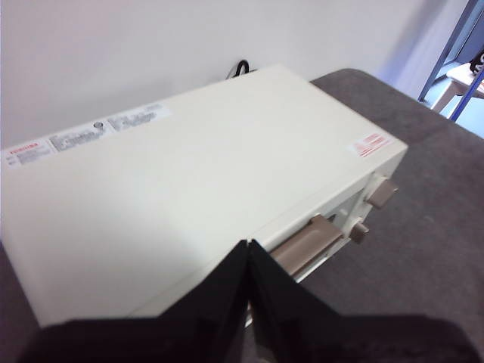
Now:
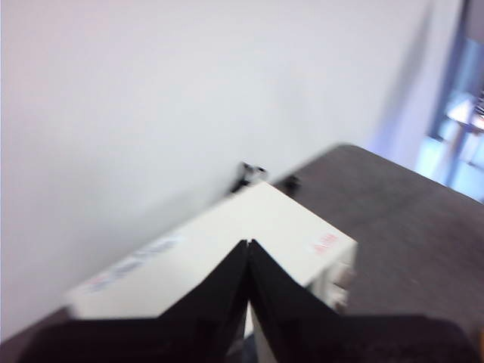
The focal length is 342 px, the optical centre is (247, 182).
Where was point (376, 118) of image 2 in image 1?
[387, 49]
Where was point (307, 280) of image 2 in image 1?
[348, 184]
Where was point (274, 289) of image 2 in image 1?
on the gripper
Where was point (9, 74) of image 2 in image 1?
out of view
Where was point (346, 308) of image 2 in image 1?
[354, 242]
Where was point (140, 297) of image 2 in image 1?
[97, 179]
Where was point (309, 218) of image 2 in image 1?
[345, 112]
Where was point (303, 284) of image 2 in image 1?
[343, 189]
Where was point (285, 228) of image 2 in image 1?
[313, 120]
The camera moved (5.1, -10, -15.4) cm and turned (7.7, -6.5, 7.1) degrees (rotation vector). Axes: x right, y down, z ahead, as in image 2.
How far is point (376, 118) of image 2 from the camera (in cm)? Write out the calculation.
In image 1: (387, 49)
Lens distortion: small
With the camera's turn undone = (387, 49) rotated by (-7.7, 6.5, -7.1) degrees = (412, 76)
Shift in y = 76 - 118 = -42 px
Pixels from centre = 76 - 182 = -106 px
Depth = (focal length * move down - pixels from centre * move ahead) / shift = (342 * (-10) - (-106) * (-15.4)) / (-42) = (-3420 - 1632.4) / (-42) = -5052.4 / (-42) = 120.3 cm
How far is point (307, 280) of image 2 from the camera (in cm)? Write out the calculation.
In image 1: (348, 184)
Lens distortion: small
With the camera's turn undone = (348, 184) rotated by (-7.7, 6.5, -7.1) degrees = (395, 216)
Shift in x = 395 - 307 = 88 px
Pixels from centre = 395 - 247 = 148 px
Depth = (focal length * move right - pixels from centre * move ahead) / shift = (342 * 5.1 - 148 * (-15.4)) / 88 = (1744.2 - (-2279.2)) / 88 = 4023.4 / 88 = 45.7 cm
